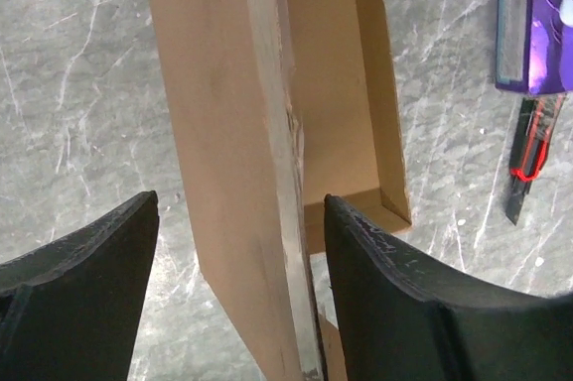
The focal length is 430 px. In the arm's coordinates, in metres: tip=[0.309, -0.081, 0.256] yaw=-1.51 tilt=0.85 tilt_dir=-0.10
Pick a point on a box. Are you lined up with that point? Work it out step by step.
Box: at (281, 163)
Going straight down, the gripper lands at: (203, 157)
Gap right in the picture ≈ 0.005 m
Gap up in the picture ≈ 0.017 m
Picture right, in the arm's axes = (cos(yaw), sin(yaw)) = (cos(-1.51), sin(-1.51)) = (0.061, -0.998)
Picture up, in the arm's axes = (-sin(yaw), cos(yaw)) = (0.998, 0.061)
Move = gap right × picture right + gap up × picture up = 0.005 × (0.061, -0.998) + 0.017 × (0.998, 0.061) = (0.017, -0.004) m
Goal = tip + move = (0.309, -0.081) + (0.017, -0.004) = (0.326, -0.085) m
Distance to move = √(0.017² + (-0.004)²) = 0.017 m
Lined up (within 0.02 m)? 0.017 < 0.02, so yes
